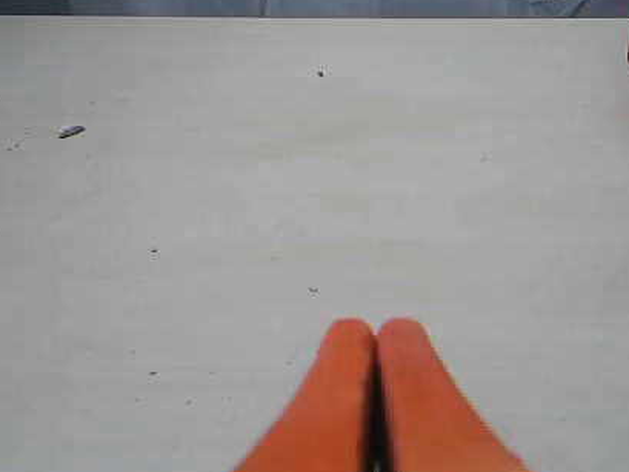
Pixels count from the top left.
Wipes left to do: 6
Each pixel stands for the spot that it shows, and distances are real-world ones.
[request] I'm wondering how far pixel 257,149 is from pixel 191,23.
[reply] Approximately 22.7 cm.
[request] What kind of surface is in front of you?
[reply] A pale, scuffed flat surface
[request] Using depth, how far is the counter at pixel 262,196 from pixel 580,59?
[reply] Approximately 29.8 cm.
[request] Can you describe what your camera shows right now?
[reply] My orange gripper fingers are over a pale, worn surface with small dark marks and specks scattered across it, and a strip of something bluish-grey runs along the far edge.
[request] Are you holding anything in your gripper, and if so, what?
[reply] No, nothing
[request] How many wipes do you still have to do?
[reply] 6 wipes
